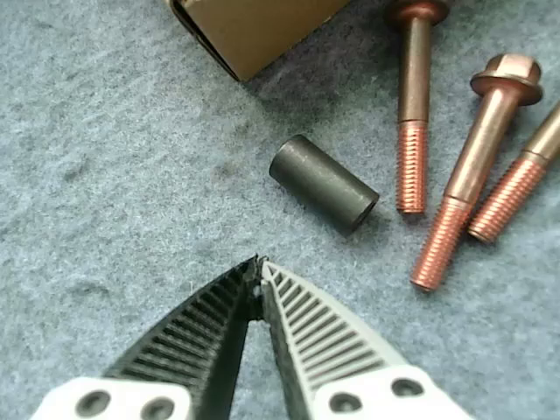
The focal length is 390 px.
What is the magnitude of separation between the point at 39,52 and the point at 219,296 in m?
0.149

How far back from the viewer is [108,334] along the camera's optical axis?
15.3 centimetres

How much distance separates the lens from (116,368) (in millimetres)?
81

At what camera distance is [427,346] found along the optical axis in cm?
12.5

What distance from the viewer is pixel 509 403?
118 mm

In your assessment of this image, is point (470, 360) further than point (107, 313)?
No

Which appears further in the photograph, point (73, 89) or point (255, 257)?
point (73, 89)

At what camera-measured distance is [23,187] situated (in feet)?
0.563

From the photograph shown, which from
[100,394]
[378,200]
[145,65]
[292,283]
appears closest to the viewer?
[100,394]

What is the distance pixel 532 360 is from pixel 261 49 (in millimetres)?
132

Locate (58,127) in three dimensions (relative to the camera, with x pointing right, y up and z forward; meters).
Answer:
(-0.096, 0.036, 0.171)

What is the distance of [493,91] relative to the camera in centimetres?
11.8

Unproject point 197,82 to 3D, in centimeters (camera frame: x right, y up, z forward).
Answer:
(-3.3, 5.1, 15.7)

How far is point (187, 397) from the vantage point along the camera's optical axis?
70 mm

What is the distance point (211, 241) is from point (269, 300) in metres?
0.045

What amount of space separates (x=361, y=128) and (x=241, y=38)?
0.050 metres

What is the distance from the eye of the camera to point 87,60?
0.171 metres

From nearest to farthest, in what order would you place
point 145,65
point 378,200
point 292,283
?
point 292,283, point 378,200, point 145,65

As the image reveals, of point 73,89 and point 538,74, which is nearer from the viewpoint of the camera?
point 538,74

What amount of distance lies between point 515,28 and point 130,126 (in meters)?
0.144

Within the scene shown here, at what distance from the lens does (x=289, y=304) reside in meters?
0.103

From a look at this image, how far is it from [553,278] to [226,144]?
0.382ft

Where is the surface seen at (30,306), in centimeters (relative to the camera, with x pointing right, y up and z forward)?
(-10.3, -4.0, 16.4)
